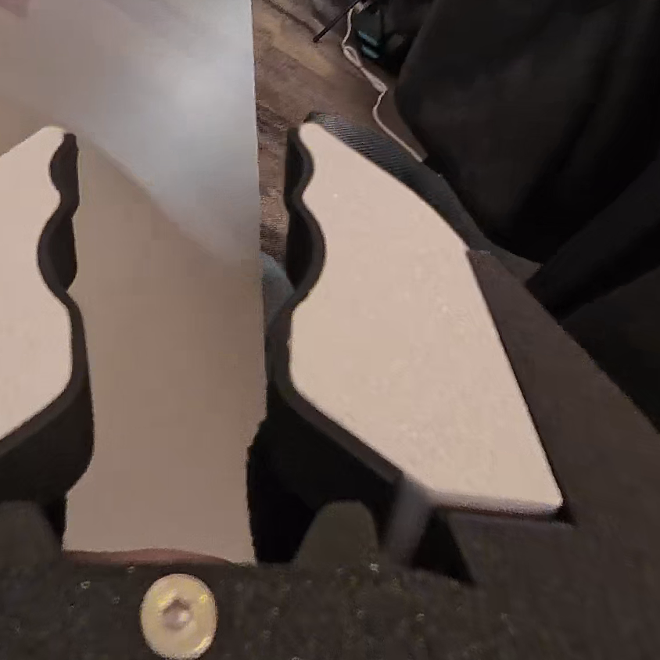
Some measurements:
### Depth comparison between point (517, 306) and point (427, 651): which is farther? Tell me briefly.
Point (517, 306) is the more distant one.

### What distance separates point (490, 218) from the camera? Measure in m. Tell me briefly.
Estimated at 0.373 m.

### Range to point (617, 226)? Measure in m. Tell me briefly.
Roughly 0.335 m.

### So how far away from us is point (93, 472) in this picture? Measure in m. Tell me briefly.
Maybe 0.214 m.

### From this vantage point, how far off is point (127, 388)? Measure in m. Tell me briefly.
Close to 0.240 m.

